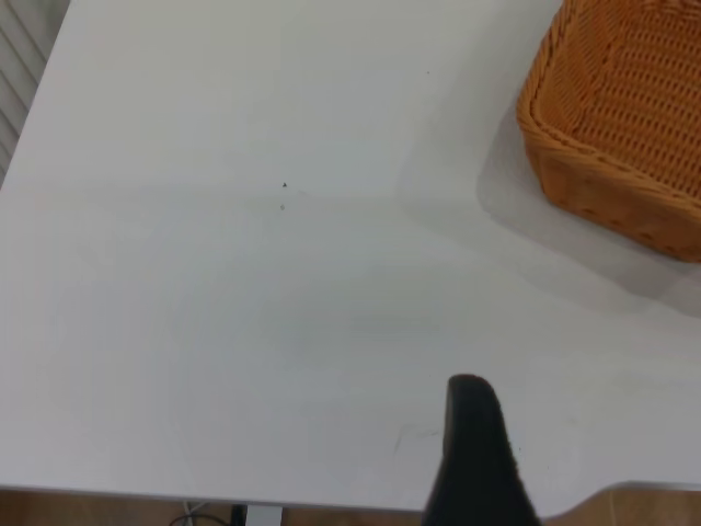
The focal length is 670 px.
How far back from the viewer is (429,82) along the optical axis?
563 millimetres

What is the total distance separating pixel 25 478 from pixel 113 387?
0.236 ft

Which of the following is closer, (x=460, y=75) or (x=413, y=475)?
(x=413, y=475)

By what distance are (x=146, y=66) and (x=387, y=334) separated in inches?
12.35

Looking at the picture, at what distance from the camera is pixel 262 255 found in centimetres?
48.4

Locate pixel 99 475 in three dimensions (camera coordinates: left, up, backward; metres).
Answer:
(0.158, -0.125, -0.414)

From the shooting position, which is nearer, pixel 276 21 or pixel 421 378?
pixel 421 378

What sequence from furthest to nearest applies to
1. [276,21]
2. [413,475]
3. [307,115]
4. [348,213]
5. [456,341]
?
[276,21]
[307,115]
[348,213]
[456,341]
[413,475]

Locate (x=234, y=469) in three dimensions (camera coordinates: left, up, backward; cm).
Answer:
(7.6, -12.2, -41.5)

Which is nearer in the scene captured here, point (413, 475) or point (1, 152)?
point (413, 475)

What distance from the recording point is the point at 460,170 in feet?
1.707

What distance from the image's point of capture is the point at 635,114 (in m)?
0.531

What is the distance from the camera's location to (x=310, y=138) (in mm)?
534

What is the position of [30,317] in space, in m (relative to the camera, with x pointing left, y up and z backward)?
(0.224, -0.032, -0.463)

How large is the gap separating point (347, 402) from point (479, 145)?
0.766ft

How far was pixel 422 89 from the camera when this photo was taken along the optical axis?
1.835ft

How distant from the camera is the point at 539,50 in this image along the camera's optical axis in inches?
18.38

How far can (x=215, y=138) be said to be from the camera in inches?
21.03

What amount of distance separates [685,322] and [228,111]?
1.236ft

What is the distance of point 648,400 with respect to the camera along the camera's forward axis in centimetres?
43.3

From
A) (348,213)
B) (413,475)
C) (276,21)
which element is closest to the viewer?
(413,475)

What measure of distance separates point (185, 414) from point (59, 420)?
0.260 ft

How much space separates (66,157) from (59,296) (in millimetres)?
121
